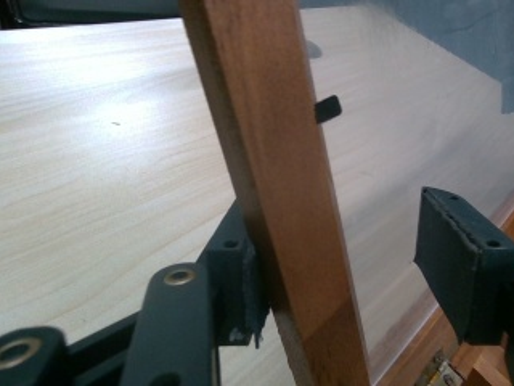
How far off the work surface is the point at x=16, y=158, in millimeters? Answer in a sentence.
It's 0 mm up.

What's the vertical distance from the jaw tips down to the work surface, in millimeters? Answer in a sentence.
The tips are 86 mm up.

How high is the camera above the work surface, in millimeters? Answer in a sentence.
It's 166 mm up.

